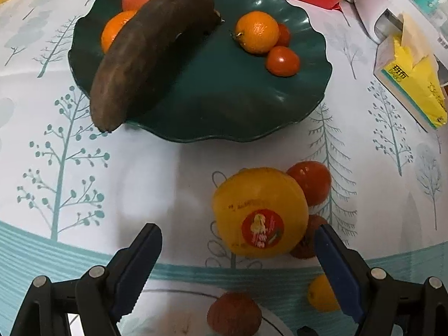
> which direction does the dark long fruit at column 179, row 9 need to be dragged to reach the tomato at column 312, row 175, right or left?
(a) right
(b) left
(a)
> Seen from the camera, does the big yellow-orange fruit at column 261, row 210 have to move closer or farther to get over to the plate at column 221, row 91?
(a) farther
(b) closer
(a)
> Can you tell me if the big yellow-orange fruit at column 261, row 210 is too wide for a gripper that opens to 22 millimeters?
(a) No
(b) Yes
(b)
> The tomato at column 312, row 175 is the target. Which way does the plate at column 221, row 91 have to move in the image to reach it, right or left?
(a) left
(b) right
(b)
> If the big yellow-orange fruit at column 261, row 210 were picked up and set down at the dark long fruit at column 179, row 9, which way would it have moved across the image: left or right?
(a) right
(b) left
(b)
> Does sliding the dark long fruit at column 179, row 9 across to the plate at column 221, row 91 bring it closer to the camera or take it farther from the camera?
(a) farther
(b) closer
(a)
